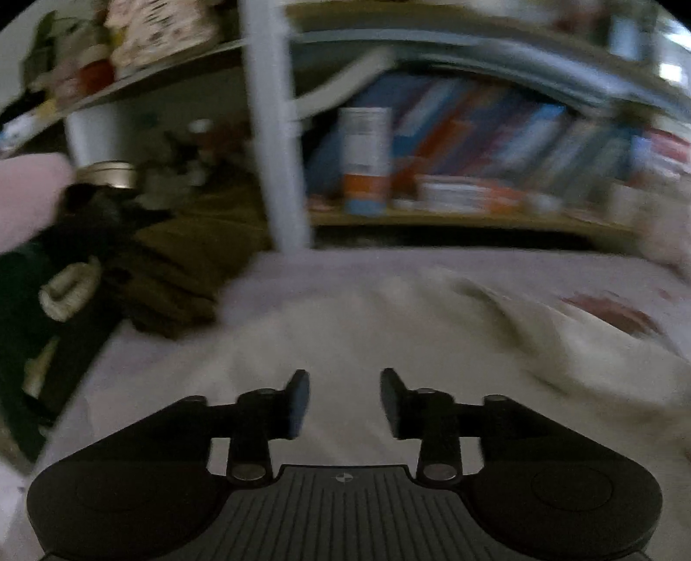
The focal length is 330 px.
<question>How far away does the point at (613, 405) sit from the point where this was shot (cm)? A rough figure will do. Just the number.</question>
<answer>18</answer>
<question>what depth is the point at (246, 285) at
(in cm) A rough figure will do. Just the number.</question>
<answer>37</answer>
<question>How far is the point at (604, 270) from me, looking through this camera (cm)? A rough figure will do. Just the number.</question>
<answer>35</answer>
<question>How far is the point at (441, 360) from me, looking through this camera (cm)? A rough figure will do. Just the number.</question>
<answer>26</answer>
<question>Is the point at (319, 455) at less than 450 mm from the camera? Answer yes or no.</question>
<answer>yes</answer>
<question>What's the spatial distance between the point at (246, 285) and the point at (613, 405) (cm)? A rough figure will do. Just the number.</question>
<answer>40</answer>
